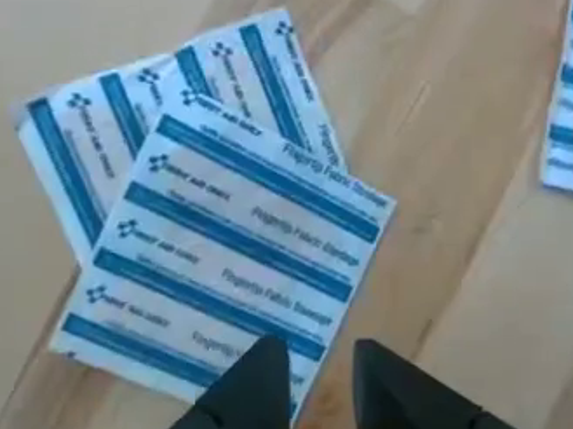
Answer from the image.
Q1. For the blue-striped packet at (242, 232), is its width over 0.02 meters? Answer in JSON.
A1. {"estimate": true}

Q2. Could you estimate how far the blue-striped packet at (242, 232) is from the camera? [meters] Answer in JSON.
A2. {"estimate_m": 0.131}

